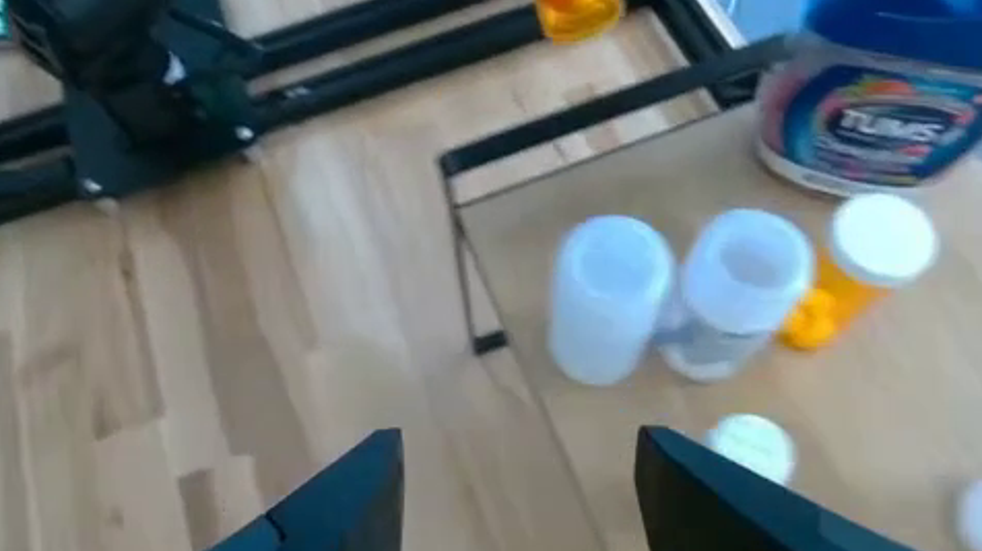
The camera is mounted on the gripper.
Q: Along the approach axis only, how far from the fingertips to the orange pill bottle at (584,7), in mm?
A: 101 mm
Q: What move in the gripper's own frame would carry the fingertips to the large blue-topped bottle at (929,42), in mm?
A: right by 119 mm; up by 69 mm; forward by 107 mm
Q: How far in the gripper's pointing direction does the white cap at (881,232) lie beyond the fingertips, in mm?
A: 84 mm
Q: In the camera's picture, would you move the gripper up or down to point at the orange pill bottle at (584,7)?
A: up
